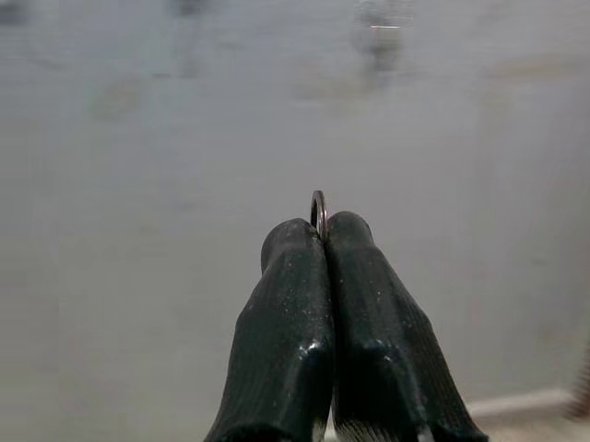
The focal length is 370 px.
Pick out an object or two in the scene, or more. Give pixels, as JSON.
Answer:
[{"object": "thin metal key ring", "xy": [318, 210]}]

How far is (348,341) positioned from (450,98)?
53.7 centimetres

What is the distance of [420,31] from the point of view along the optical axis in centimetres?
47.4

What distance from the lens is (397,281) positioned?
0.070 m

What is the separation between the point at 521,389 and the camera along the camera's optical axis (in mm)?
848

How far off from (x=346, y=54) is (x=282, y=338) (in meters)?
0.483

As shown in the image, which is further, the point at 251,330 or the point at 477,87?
the point at 477,87

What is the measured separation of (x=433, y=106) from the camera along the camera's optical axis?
0.521m

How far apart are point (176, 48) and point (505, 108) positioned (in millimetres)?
460

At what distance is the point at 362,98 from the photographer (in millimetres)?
506

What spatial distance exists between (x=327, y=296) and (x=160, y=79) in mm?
480

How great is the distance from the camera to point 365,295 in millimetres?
65

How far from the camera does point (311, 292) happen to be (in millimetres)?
64

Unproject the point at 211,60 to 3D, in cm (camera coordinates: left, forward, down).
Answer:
(10.1, 46.8, -19.4)

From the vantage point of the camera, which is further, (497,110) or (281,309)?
(497,110)

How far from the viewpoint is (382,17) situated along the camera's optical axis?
462mm

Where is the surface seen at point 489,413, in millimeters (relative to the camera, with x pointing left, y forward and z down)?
(-460, 859, 466)

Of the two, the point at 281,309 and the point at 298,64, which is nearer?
the point at 281,309
